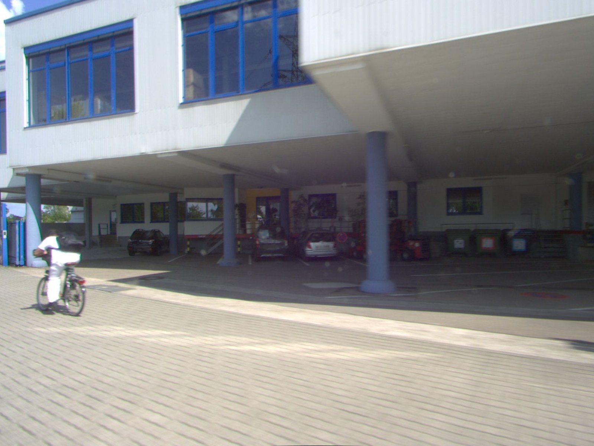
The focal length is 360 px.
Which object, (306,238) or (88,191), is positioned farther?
(88,191)

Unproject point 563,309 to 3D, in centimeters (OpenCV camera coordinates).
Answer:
(521, 163, 686)

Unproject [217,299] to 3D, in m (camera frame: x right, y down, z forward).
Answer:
(-1.79, 1.66, 8.37)

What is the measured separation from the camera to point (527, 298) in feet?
27.3

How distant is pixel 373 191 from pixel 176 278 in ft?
24.2

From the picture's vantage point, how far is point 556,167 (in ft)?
57.1

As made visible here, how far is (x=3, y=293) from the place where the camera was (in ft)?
31.8

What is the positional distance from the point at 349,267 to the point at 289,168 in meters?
5.30

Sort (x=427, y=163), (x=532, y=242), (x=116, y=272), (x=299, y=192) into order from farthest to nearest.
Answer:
(x=299, y=192), (x=532, y=242), (x=427, y=163), (x=116, y=272)

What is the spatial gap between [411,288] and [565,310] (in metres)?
4.24

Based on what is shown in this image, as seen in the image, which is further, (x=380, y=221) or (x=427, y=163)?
(x=427, y=163)

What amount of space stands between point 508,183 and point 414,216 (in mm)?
5631

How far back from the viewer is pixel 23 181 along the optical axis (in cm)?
2070

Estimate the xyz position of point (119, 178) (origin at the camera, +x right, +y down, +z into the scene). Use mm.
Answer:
(-9722, -2323, 20564)

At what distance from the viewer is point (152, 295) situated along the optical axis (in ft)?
29.1

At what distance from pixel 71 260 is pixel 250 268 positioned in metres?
9.62

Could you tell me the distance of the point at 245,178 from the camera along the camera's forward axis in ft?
61.8

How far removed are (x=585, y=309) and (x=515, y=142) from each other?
7.06 m

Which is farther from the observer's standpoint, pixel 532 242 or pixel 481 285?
pixel 532 242

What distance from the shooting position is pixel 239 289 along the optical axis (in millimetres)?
9979

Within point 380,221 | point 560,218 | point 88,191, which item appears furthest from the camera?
point 88,191

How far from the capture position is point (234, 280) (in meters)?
12.3

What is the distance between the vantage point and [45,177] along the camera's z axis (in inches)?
725
